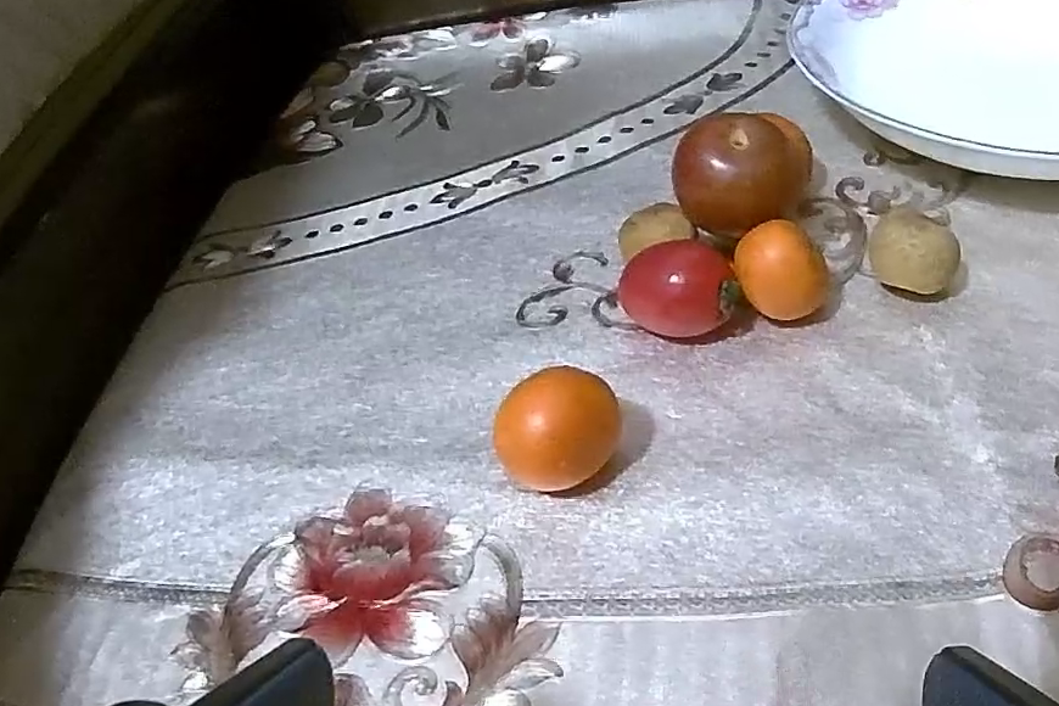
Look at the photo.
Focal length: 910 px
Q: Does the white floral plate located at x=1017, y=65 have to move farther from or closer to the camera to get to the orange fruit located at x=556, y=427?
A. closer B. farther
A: A
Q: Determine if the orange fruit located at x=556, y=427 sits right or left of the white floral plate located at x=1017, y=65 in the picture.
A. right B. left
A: B
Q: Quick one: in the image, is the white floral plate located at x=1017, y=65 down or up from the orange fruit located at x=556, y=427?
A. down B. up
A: B
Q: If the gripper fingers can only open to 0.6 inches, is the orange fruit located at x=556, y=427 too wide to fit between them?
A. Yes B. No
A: A
